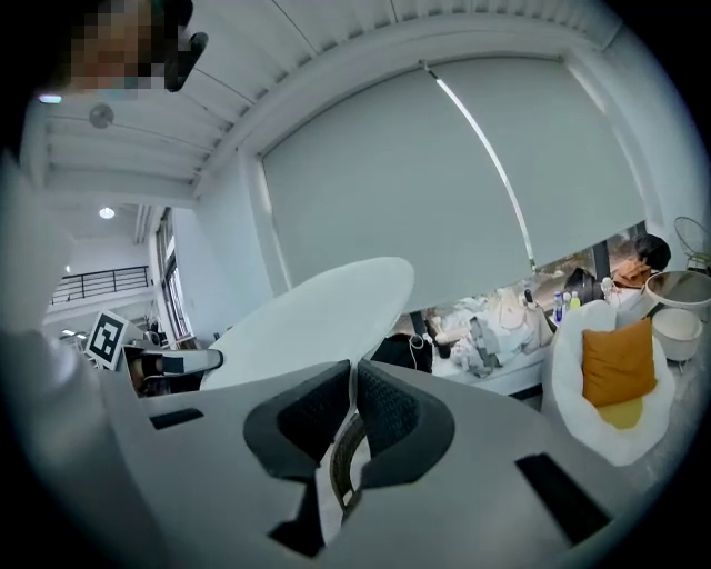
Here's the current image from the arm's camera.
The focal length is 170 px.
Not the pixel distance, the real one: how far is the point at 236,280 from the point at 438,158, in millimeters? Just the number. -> 1856
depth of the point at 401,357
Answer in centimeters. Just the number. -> 79.4
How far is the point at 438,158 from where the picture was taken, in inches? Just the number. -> 33.6
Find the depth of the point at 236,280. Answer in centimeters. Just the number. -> 134.5
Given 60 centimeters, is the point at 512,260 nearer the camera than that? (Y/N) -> N.
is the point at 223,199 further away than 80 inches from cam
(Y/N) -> N.
